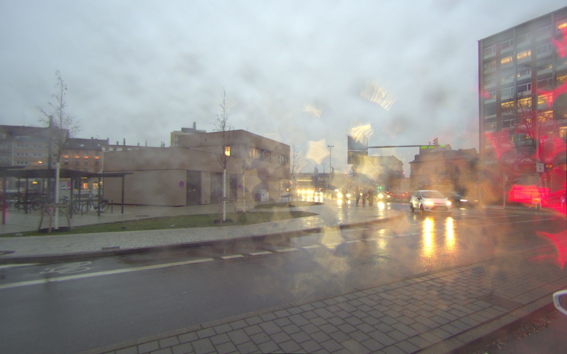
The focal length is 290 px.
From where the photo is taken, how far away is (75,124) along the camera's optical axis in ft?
36.7

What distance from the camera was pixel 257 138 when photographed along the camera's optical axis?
34664mm

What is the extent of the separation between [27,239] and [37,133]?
4.75 metres

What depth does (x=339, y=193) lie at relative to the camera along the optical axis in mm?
28182

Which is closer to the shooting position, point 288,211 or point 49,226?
point 49,226

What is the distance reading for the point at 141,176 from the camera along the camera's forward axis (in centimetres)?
2442

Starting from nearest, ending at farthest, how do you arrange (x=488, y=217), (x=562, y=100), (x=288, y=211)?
(x=562, y=100) < (x=288, y=211) < (x=488, y=217)

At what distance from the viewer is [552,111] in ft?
34.1

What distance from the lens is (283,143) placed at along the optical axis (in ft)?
136

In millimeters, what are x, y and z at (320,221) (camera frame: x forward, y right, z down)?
(11932, 1428, 1661)

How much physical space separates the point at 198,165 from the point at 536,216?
28596mm

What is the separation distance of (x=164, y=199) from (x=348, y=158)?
15917 mm

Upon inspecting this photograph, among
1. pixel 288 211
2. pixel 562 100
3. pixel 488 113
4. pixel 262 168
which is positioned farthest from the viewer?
pixel 488 113

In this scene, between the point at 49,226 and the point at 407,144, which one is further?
the point at 407,144

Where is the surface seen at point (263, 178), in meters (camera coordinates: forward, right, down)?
(35.88, -2.73, -0.10)

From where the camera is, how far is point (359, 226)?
35.8 feet

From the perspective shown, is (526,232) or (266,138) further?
(266,138)

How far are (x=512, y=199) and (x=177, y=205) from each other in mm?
28069

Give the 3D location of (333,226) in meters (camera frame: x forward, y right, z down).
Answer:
(10.84, 1.78, 1.71)

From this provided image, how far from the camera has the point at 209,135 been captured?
108 ft

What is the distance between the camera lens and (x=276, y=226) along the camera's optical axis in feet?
33.7

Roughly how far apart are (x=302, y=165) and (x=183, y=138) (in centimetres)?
1641

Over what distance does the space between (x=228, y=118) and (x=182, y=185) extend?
38.2 ft
